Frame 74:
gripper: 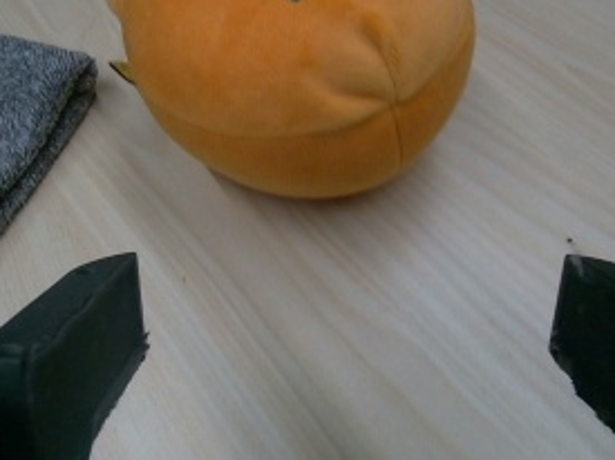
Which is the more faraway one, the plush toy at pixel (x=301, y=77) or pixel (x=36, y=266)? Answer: pixel (x=36, y=266)
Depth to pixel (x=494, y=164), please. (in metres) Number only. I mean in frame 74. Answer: 0.223
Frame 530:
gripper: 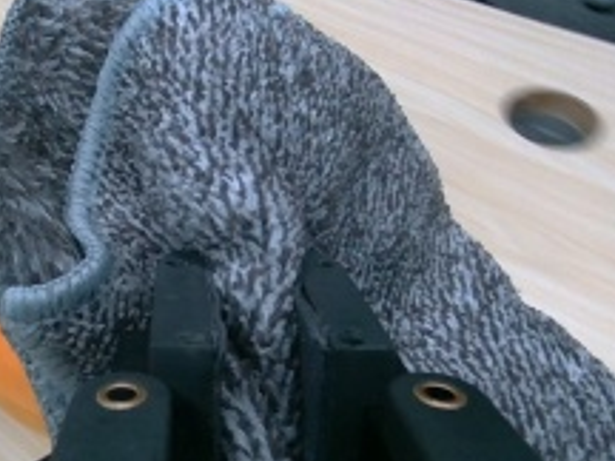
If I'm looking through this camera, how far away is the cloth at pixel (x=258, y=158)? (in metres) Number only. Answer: 0.101
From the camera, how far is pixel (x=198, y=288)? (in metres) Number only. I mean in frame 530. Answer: 0.086
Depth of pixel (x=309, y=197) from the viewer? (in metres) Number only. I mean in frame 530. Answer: 0.116
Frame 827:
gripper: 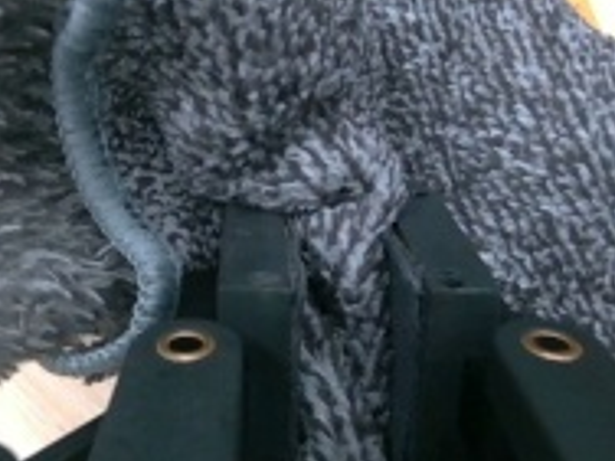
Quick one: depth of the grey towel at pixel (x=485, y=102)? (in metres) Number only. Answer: 0.103
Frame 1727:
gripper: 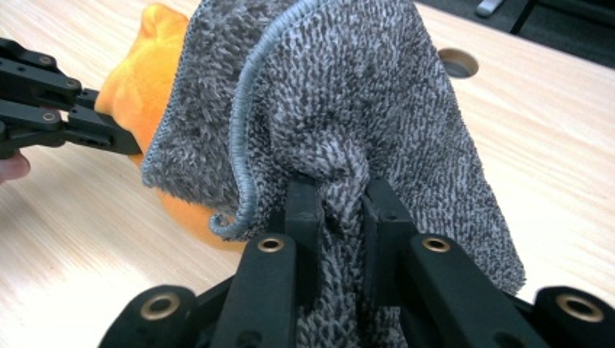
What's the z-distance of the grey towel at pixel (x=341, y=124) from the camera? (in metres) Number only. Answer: 0.090
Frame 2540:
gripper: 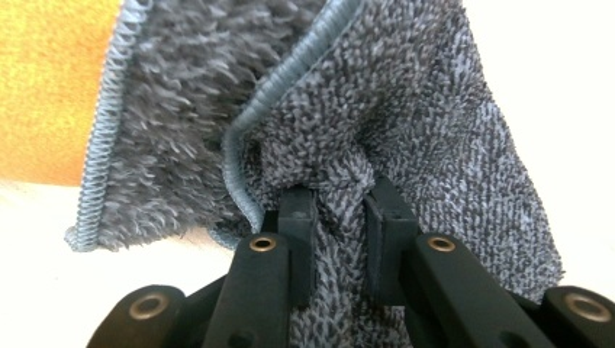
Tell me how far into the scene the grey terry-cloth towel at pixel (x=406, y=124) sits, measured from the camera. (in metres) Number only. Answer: 0.091
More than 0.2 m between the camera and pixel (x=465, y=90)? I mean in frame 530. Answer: Yes
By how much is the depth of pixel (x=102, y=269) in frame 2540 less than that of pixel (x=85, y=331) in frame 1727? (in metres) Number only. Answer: 0.090
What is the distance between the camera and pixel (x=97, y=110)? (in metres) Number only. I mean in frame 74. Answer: 0.256
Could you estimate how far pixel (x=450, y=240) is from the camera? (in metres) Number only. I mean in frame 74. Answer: 0.204
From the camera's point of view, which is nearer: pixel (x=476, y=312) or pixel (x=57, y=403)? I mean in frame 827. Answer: pixel (x=476, y=312)
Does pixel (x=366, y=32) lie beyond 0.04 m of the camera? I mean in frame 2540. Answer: Yes
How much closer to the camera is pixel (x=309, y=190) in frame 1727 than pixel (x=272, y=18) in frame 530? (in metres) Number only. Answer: 0.025
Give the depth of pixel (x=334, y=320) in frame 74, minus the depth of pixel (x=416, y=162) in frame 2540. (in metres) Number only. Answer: 0.089
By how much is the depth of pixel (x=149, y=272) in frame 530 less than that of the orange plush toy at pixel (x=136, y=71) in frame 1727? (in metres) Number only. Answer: 0.089
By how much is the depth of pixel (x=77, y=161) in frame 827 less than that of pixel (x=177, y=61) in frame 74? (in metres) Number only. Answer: 0.068
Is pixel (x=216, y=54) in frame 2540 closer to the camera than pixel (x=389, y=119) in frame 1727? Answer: Yes
